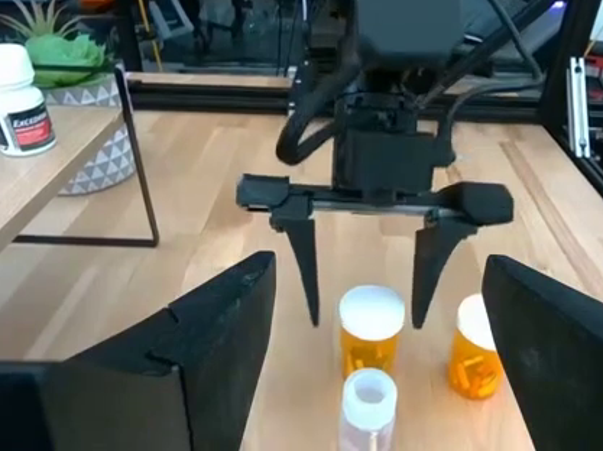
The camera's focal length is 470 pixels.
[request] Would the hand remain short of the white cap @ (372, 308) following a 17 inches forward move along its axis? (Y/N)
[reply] N
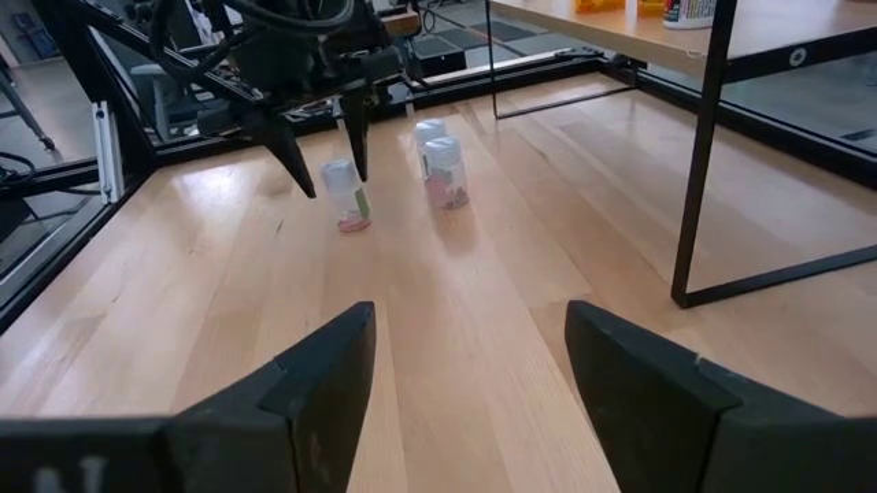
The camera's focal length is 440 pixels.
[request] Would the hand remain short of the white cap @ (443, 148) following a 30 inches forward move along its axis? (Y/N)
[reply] N
